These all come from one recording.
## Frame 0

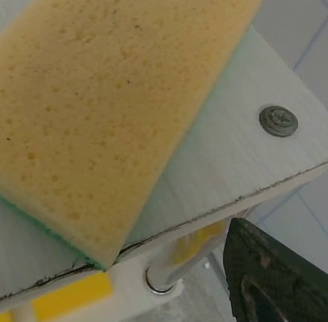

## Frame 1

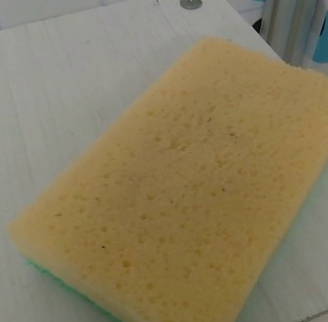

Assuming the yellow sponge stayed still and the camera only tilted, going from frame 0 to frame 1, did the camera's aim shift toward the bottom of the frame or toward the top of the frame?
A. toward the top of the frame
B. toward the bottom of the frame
A.
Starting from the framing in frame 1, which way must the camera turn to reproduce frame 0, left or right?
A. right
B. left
A.
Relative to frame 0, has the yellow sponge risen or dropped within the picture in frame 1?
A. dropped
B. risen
A.
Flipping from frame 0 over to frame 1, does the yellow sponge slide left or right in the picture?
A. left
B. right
B.
